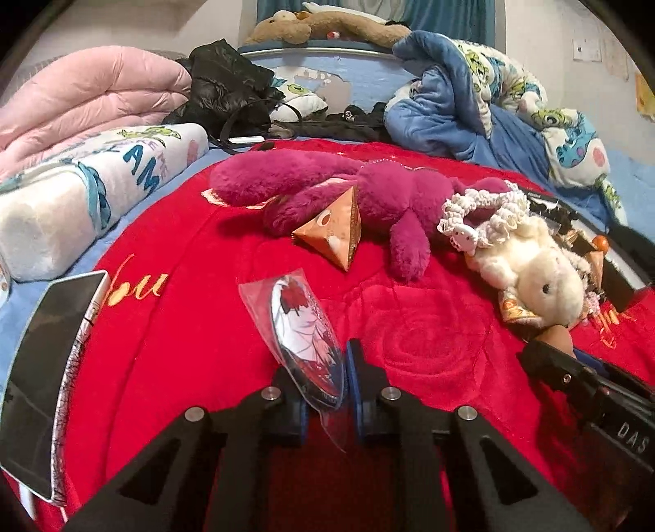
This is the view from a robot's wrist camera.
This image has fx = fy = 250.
Question: Which lies at the greater depth: pixel (494, 149) or the magenta plush located at (368, 192)?
Answer: pixel (494, 149)

Question: Do you think the red blanket located at (184, 348) or the triangular orange snack packet located at (333, 231) is closer to the camera?
Answer: the red blanket

Question: Need to know the nearer one: pixel (389, 436) or pixel (352, 102).
Answer: pixel (389, 436)

Question: Which one is more distant from the lens: pixel (490, 120) or pixel (190, 175)?
Answer: pixel (490, 120)

Question: What depth would a depth sensor at the camera report for pixel (250, 452), in cm? No need to be exact.
Answer: ~5cm

Question: what is distance of pixel (185, 309) to the camera
Answer in cm. No need to be exact.
Answer: ~12cm

